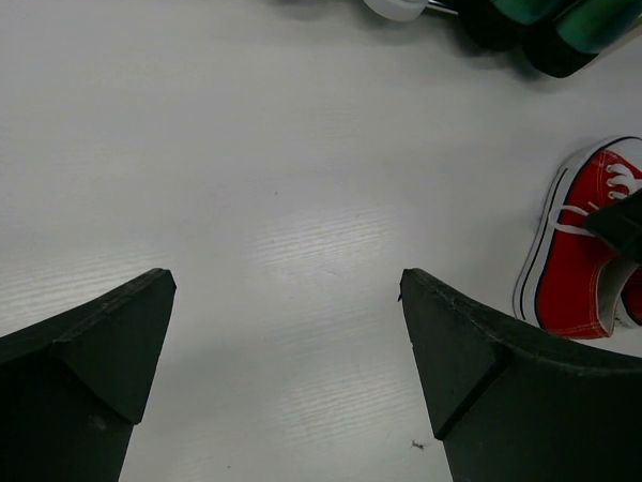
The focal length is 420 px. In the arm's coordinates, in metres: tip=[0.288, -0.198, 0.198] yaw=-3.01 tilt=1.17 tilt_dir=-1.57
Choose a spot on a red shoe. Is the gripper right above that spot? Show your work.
Red shoe: at (571, 281)
Where the gripper would land: (227, 312)
Gap right in the picture ≈ 0.294 m
Gap up in the picture ≈ 0.027 m
Picture right, in the arm's axes = (cos(yaw), sin(yaw)) = (cos(-3.01), sin(-3.01)) = (-0.991, -0.131)
Picture up, in the arm's axes = (-sin(yaw), cos(yaw)) = (0.131, -0.991)
Move = gap right × picture right + gap up × picture up = 0.294 × (-0.991, -0.131) + 0.027 × (0.131, -0.991) = (-0.288, -0.065) m
New position = tip + move = (0.288, -0.198) + (-0.288, -0.065) = (0.000, -0.263) m
Distance to move = √((-0.288)² + (-0.065)²) = 0.295 m
Lined up (within 0.02 m)? 0.295 ≥ 0.02, so no
